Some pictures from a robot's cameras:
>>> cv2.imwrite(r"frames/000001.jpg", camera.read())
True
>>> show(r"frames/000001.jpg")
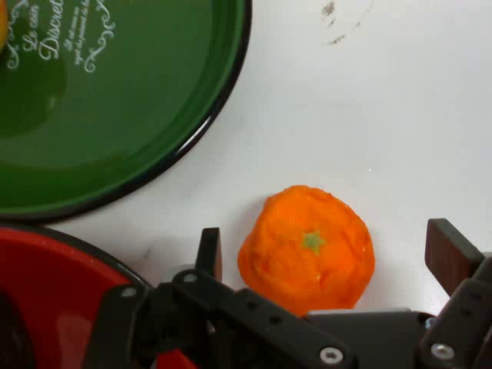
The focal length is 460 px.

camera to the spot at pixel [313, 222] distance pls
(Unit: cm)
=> 18.7
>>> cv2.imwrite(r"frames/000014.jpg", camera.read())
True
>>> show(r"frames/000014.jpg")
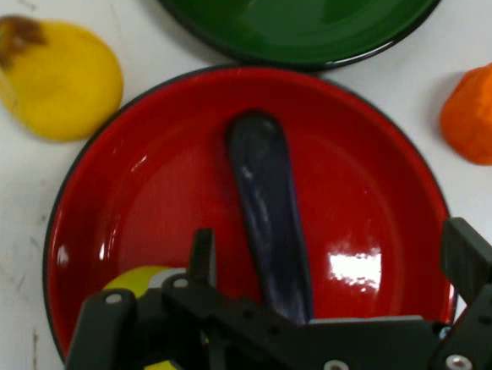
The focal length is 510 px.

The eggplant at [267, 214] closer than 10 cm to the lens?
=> no
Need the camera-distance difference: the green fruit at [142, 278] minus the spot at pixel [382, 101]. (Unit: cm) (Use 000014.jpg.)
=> -8.2
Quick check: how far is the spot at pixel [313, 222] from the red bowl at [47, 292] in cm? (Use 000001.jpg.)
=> 12.4
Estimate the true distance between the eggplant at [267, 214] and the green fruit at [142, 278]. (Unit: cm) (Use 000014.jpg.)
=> 7.9
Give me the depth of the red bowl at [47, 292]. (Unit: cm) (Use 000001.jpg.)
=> 21.2
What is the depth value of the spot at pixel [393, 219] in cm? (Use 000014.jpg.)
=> 32.2
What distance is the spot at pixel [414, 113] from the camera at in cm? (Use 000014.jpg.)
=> 34.1
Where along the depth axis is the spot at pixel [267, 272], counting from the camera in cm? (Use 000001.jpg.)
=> 18.5
